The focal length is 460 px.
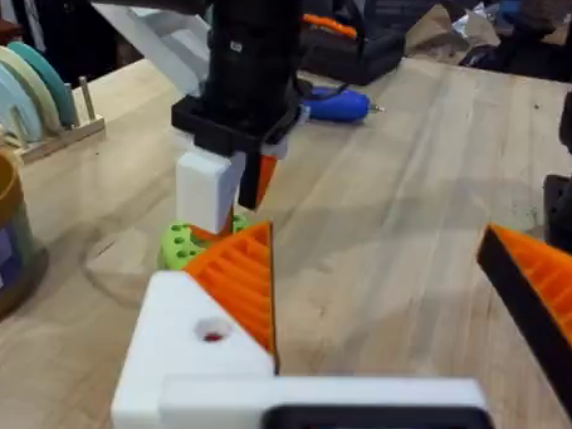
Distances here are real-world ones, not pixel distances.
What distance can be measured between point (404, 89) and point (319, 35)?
0.607 feet

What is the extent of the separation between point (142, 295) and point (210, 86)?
7.27 inches

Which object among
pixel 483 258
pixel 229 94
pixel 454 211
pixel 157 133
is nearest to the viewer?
pixel 483 258

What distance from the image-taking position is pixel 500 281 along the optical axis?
0.18 meters

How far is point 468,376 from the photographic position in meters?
0.33

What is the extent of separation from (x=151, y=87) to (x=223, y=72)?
512 mm

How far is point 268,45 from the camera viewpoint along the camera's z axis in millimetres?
280

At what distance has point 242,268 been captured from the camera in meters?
0.17

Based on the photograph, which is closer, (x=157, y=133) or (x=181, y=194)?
(x=181, y=194)

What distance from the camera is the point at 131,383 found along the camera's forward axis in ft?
0.37

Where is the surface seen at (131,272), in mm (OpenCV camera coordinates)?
(-137, 51, 403)

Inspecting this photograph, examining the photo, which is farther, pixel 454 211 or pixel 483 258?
pixel 454 211

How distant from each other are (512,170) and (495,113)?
0.18 metres

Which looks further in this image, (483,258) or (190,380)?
(483,258)

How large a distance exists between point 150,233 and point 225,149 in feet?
0.62

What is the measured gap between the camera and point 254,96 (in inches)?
11.77

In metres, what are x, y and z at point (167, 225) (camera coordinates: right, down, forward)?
(-0.119, 0.011, 0.458)

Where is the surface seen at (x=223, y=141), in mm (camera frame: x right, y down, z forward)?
(-41, -47, 294)

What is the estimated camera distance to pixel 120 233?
44.6cm

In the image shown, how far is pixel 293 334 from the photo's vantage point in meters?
0.35

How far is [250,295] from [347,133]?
51.5 cm

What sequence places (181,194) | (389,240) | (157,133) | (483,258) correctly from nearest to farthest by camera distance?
(483,258), (181,194), (389,240), (157,133)

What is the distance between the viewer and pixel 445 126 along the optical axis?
2.192ft
